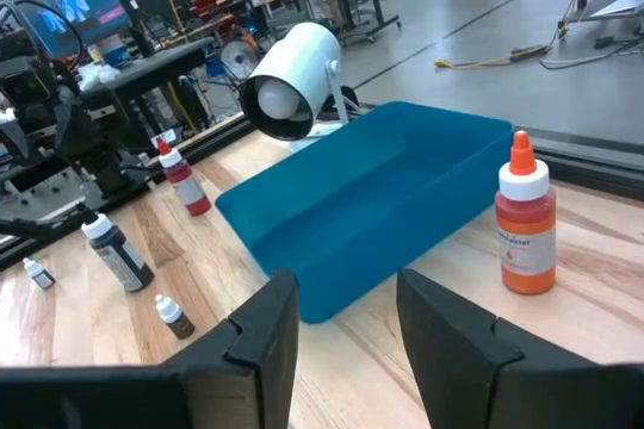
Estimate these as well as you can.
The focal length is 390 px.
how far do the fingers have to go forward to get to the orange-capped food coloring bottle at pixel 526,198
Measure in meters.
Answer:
0.125m more.
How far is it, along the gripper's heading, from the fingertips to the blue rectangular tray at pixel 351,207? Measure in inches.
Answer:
Roughly 12.7in ahead of the tips.
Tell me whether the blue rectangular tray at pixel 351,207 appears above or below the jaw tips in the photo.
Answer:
In the photo, the blue rectangular tray at pixel 351,207 is above the jaw tips.
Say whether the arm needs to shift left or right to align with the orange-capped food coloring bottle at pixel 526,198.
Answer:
Right, that's it.
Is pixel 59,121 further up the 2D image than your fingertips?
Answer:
Yes.
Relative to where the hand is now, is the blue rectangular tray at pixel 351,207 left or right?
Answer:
Right, that's it.
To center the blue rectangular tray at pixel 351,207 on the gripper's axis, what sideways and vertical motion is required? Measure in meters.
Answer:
Move the gripper 0.035m right and 0.091m down.
